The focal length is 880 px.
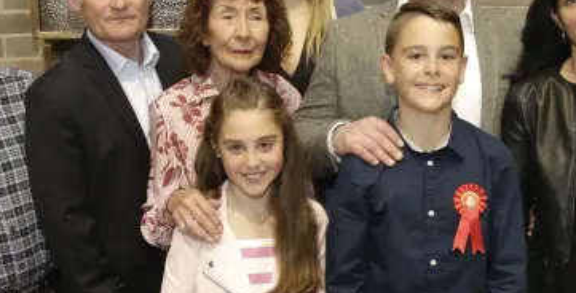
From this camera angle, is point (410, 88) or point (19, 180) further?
point (19, 180)

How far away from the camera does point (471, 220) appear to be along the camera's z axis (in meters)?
2.23

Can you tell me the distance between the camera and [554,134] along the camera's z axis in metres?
2.52

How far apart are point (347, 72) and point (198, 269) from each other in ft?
2.51

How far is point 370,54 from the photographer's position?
2685mm

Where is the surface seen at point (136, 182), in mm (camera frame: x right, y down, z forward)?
(-428, 101, 2527)

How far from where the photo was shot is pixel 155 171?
98.8 inches

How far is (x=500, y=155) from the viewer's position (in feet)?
7.56

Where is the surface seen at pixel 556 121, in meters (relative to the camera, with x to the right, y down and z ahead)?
(0.78, -0.07, 2.53)

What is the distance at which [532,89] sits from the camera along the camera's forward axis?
102 inches

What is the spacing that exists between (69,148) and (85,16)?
0.42 metres

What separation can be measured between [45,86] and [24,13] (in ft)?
6.01

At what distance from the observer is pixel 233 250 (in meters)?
2.34

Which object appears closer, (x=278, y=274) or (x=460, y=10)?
(x=278, y=274)

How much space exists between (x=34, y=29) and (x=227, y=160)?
200 centimetres

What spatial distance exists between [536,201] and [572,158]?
173 millimetres

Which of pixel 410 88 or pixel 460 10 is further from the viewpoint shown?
pixel 460 10

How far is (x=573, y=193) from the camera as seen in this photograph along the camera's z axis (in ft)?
8.14

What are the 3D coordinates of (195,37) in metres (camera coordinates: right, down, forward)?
(-0.26, -0.31, 2.54)

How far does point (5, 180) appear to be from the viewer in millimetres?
2649

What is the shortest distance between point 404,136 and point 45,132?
98cm
